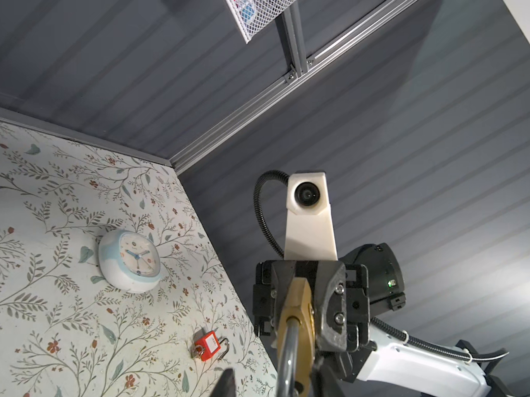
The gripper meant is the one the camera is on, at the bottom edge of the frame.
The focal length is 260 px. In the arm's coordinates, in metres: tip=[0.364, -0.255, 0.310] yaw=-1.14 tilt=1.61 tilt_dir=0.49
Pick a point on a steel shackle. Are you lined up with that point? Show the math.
Steel shackle: pixel (285, 362)
Going straight down, the gripper lands at: (272, 383)
Offset right in the image ≈ 0.002 m
Offset up in the image ≈ 0.008 m
Image right, in the arm's axes = (cos(yaw), sin(yaw)) = (cos(-1.14), sin(-1.14)) = (0.418, -0.909)
Image up, in the arm's axes = (-sin(yaw), cos(yaw)) = (0.909, 0.418)
Move = offset right × image right + offset up × image up = 0.002 × (0.418, -0.909) + 0.008 × (0.909, 0.418) = (0.008, 0.002) m
Target = tip + move = (0.364, -0.255) + (0.008, 0.002) = (0.372, -0.253) m
Distance to move = √(0.008² + 0.002²) = 0.008 m
Lined up (within 0.02 m)? 0.008 < 0.02, so yes
